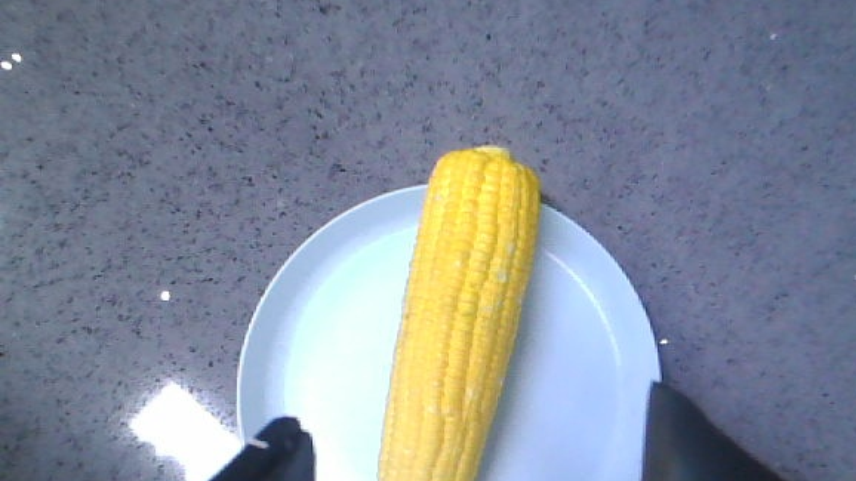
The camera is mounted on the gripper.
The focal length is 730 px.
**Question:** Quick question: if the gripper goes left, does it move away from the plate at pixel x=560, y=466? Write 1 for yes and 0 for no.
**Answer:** 1

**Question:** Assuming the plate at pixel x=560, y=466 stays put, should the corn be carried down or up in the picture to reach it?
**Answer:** Down.

